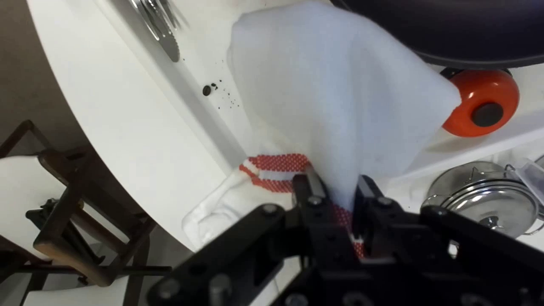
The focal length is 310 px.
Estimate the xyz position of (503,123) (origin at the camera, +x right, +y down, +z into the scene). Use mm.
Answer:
(201, -27, 273)

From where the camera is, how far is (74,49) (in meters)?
0.300

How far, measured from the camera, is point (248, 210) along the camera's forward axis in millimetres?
176

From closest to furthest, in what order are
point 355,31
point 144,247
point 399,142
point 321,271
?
point 321,271
point 355,31
point 399,142
point 144,247

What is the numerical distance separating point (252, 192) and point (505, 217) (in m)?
0.285

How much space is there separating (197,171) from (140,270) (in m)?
0.600

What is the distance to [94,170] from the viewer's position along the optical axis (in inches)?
29.89

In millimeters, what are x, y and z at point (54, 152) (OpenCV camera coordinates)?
(-512, -4, 732)

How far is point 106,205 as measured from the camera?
81.8 centimetres

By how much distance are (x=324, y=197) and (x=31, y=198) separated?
959 millimetres

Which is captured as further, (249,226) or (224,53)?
(224,53)

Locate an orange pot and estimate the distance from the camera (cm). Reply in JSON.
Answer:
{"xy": [480, 102], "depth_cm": 26.2}

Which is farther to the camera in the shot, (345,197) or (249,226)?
(345,197)

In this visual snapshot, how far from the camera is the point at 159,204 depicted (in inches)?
16.60

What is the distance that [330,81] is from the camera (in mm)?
136

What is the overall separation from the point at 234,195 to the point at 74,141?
5.332ft

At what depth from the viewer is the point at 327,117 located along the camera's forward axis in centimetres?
13.8

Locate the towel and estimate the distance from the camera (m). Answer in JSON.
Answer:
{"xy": [305, 76], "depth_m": 0.138}

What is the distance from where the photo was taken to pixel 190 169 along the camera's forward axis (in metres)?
0.381
